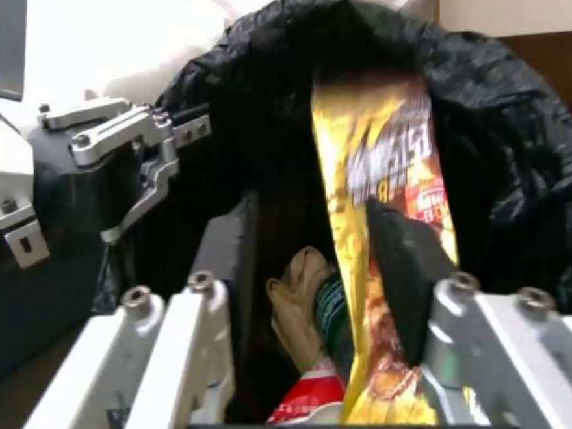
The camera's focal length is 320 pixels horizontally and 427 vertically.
If I'm looking through this camera, how far away is the surface at (x=270, y=54) (mm)?
240 mm
Please tell me whether the surface at (x=537, y=57) or the surface at (x=208, y=101) is farther from the camera.
the surface at (x=537, y=57)
Distance from camera: which is greater, the surface at (x=110, y=62) or the surface at (x=109, y=223)?
the surface at (x=110, y=62)
What's the camera depth reading for the surface at (x=147, y=65) (mm)?
402 mm
Can you estimate how far the surface at (x=109, y=223) is from the surface at (x=235, y=79) (mm)?
128 mm
Depth of the surface at (x=235, y=79) from the viewer (mm)?
245 mm
How far are the surface at (x=537, y=57) and the surface at (x=147, y=65) from each other (mm)?
692 mm
